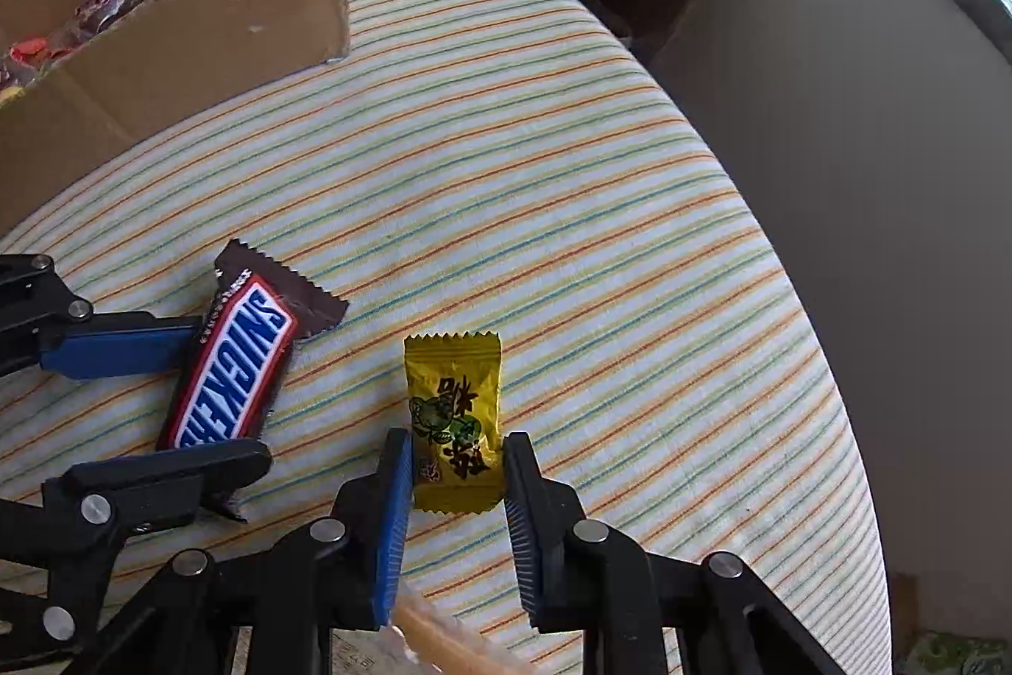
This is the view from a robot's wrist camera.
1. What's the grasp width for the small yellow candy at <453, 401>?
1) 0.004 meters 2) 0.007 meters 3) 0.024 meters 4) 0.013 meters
3
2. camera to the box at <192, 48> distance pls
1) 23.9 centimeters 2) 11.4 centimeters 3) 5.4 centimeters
2
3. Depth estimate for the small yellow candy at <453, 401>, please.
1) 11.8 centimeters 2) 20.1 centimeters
1
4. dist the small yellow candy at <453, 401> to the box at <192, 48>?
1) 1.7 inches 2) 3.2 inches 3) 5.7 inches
3
